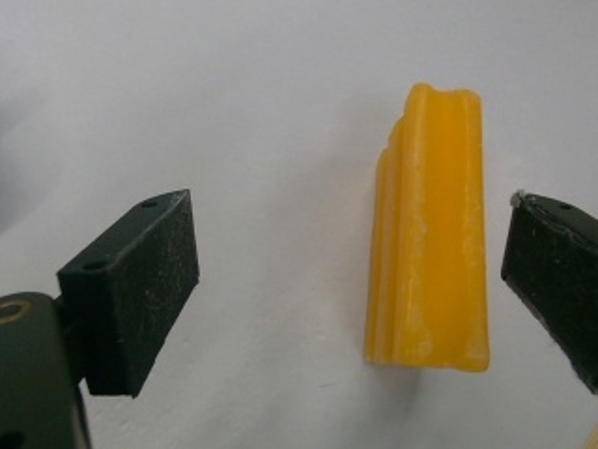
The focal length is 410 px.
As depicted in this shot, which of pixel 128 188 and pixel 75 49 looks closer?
pixel 128 188

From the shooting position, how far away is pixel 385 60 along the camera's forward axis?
0.244 metres

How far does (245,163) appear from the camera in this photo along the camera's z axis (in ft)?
0.721

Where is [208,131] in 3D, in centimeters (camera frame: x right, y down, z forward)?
(-4.9, -5.1, 22.6)

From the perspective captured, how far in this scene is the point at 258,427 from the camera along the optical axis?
177 millimetres

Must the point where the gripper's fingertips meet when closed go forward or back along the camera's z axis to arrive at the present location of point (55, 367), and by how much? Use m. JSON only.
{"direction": "back", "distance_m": 0.048}

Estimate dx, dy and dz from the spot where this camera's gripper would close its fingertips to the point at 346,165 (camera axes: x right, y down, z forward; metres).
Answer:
(0.014, -0.027, 0.113)

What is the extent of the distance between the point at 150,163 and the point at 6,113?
0.278 feet

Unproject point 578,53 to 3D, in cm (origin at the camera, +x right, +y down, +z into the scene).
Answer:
(18.0, -11.1, 24.9)

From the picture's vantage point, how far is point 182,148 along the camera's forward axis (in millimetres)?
222

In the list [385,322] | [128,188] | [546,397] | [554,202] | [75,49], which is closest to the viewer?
[554,202]

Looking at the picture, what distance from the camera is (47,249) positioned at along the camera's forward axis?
20.3cm

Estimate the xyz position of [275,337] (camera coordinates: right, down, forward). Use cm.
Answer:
(-1.1, 5.3, 19.0)

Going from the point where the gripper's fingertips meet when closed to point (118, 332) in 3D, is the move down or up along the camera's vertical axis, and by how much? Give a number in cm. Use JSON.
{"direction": "down", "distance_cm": 2.3}

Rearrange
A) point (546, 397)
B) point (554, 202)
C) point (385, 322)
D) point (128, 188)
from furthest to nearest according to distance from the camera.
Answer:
point (128, 188) → point (546, 397) → point (385, 322) → point (554, 202)

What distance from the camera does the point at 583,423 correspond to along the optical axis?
17.8 centimetres

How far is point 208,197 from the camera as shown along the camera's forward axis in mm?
213

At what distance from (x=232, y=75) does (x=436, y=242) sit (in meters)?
0.162

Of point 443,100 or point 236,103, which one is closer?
point 443,100

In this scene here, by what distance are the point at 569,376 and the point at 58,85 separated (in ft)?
1.009

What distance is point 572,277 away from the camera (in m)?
0.077

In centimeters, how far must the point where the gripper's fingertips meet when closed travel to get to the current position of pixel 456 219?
5.5

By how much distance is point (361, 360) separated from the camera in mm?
187

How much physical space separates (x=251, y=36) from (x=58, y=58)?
11.0 centimetres

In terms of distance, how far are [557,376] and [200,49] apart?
10.24 inches

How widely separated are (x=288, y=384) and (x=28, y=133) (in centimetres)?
18.8

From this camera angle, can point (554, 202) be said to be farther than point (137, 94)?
No
